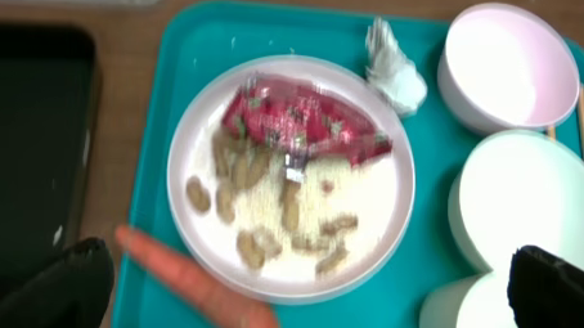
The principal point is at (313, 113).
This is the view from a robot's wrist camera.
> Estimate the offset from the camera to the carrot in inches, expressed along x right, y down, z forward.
(-1.7, 5.1, 10.3)
